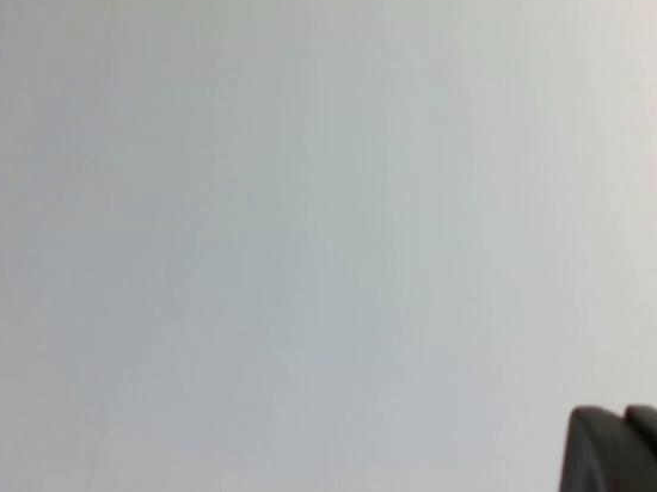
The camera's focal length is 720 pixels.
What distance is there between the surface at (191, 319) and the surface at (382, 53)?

Around 175 millimeters.

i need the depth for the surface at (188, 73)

Around 391 millimeters.

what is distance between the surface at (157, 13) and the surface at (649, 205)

Around 282 millimeters.

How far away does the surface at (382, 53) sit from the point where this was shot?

Around 395 millimeters.

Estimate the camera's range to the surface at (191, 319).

Around 373 millimeters.

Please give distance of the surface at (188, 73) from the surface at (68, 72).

Around 63 millimeters.

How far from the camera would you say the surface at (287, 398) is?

Around 369 millimeters.

